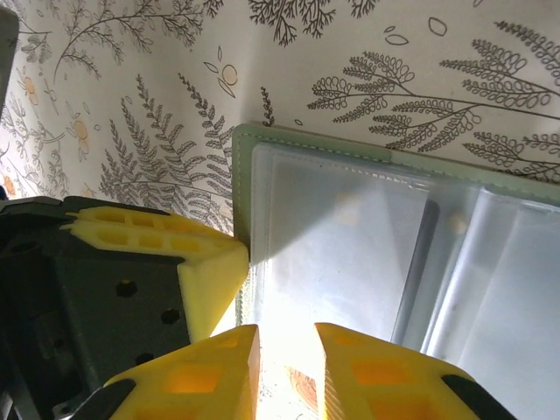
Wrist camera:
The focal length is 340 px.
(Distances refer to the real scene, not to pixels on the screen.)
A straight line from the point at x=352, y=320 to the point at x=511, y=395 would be 5.0 centimetres long.
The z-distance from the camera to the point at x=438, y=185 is 9.4 centimetres.
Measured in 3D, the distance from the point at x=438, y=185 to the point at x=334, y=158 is 3.3 centimetres.
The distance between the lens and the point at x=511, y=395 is 9.8 centimetres.
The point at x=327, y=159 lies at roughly 11.3 centimetres from the camera.
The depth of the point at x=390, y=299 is 11.1 centimetres.
